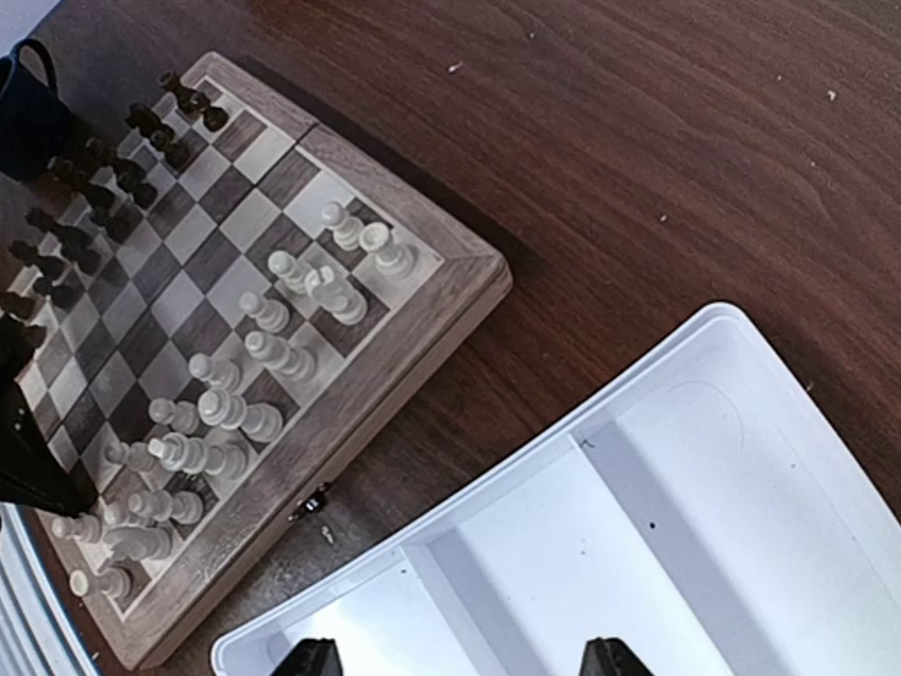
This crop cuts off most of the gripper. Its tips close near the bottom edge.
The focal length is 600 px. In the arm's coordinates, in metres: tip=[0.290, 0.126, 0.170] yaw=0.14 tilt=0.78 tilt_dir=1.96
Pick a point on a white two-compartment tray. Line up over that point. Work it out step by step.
White two-compartment tray: at (695, 519)
Where the gripper would land: (548, 599)
Offset right in the picture ≈ 0.064 m
Offset up in the picture ≈ 0.029 m
Picture right, in the arm's axes = (cos(yaw), sin(yaw)) = (cos(0.14), sin(0.14)) = (0.990, 0.140)
Picture up, in the arm's axes = (-sin(yaw), cos(yaw)) = (-0.140, 0.990)
Move = offset right × picture right + offset up × picture up = 0.064 × (0.990, 0.140) + 0.029 × (-0.140, 0.990) = (0.059, 0.038) m
New position = tip + move = (0.290, 0.126) + (0.059, 0.038) = (0.349, 0.164) m
Length of the move = √(0.059² + 0.038²) = 0.070 m
Lined up before the move (within 0.02 m)? 0.070 ≥ 0.02, so no
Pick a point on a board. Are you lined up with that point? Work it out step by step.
Board: at (156, 304)
Where the gripper would land: (548, 599)
Offset right in the picture ≈ -0.205 m
Offset up in the picture ≈ 0.150 m
Picture right, in the arm's axes = (cos(yaw), sin(yaw)) = (cos(0.14), sin(0.14)) = (0.990, 0.140)
Picture up, in the arm's axes = (-sin(yaw), cos(yaw)) = (-0.140, 0.990)
Move = offset right × picture right + offset up × picture up = -0.205 × (0.990, 0.140) + 0.150 × (-0.140, 0.990) = (-0.224, 0.120) m
New position = tip + move = (0.290, 0.126) + (-0.224, 0.120) = (0.066, 0.246) m
Length of the move = √((-0.224)² + 0.120²) = 0.254 m
Lined up (within 0.02 m)? 0.254 ≥ 0.02, so no
